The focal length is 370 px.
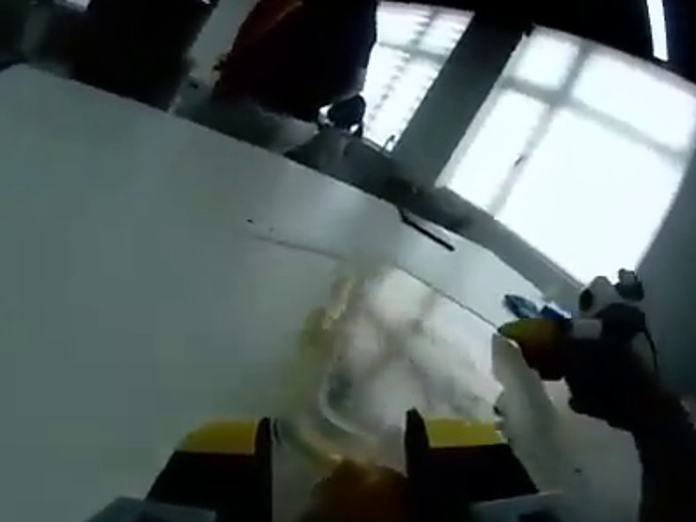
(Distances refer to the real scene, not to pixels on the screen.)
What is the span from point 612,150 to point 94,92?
2.816m

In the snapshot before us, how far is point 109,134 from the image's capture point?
47.1cm

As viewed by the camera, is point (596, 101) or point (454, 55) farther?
point (454, 55)

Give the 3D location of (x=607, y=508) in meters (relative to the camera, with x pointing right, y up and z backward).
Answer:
(0.296, -0.290, -0.275)

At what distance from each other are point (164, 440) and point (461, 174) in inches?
120.37

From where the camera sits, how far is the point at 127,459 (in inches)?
5.41

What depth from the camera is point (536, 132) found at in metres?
2.474

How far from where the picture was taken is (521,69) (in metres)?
2.598

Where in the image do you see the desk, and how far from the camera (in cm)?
(55, 273), 20.2 cm

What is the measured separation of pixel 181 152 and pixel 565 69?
2.966 meters

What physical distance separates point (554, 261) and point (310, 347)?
2.439m

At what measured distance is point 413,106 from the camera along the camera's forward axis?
11.104 ft

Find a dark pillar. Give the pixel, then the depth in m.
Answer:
(470, 88), 2.922 m

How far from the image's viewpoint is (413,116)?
3.358 m

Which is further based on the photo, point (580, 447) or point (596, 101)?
point (596, 101)

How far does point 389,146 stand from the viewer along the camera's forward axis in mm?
3513

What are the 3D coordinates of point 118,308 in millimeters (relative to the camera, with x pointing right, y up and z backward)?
(-158, -35, -220)

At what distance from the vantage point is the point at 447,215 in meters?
2.849

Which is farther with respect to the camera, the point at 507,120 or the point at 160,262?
the point at 507,120
